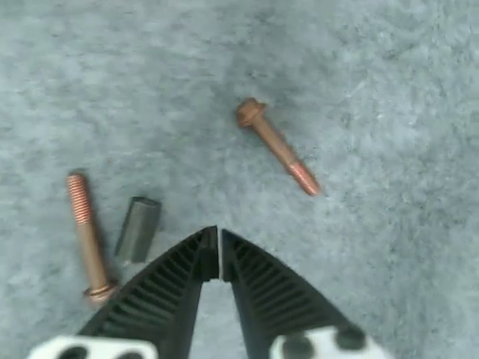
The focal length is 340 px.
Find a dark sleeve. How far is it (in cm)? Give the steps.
Position in the image: (140, 228)
Opposite edges: (128, 262), (148, 198)
Apparent span = sqrt((148 - 128)**2 + (262 - 198)**2) = 67 px
Actual span ~ 3.6 cm
Depth = focal length * actual span / apparent span = 340 * 3.6 / 67 = 18.3 cm
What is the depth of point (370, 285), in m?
0.25
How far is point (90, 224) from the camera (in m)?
0.19
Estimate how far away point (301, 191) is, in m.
0.22
